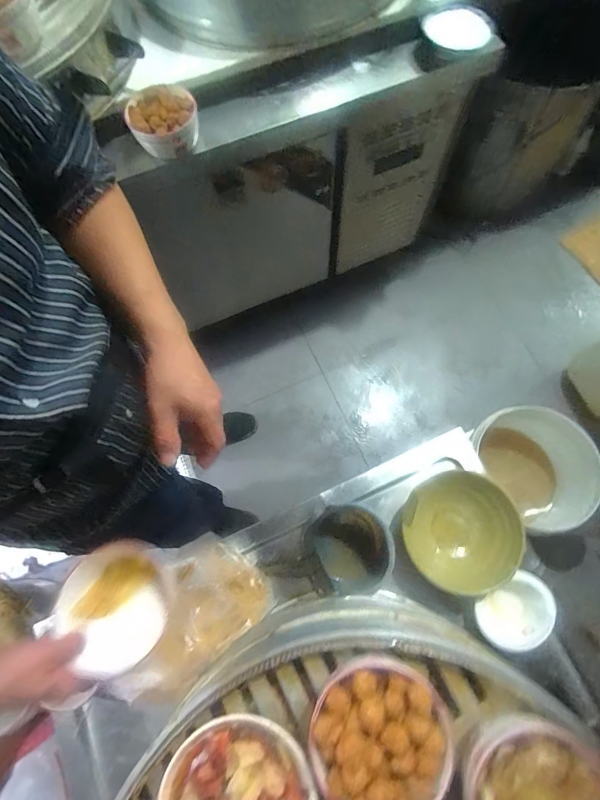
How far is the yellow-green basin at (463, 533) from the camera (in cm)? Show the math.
Edge pixels: (461, 469), (461, 596)
Physical size ~ 23.4 cm
Apparent size = 596 - 469 = 127 px
Focal length ~ 390 px
Distance = focal length * physical size / apparent size = 390 * 23.4 / 127 = 71.9 cm
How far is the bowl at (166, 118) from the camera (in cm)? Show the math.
Edge pixels: (161, 85), (161, 161)
Physical size ~ 14.6 cm
Apparent size = 161 - 85 = 76 px
Distance = focal length * physical size / apparent size = 390 * 14.6 / 76 = 74.9 cm
